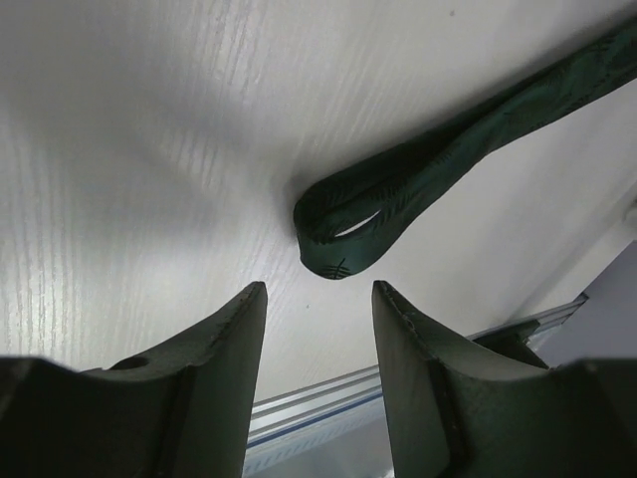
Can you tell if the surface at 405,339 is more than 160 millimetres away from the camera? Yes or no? no
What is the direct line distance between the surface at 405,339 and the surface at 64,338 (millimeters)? 134
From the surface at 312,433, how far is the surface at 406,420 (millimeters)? 336
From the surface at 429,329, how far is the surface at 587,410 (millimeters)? 61
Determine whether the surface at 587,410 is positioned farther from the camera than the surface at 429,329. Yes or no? no
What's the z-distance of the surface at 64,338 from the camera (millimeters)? 150
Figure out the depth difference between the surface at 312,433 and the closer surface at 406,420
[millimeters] 297
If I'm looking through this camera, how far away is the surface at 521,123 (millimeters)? 208
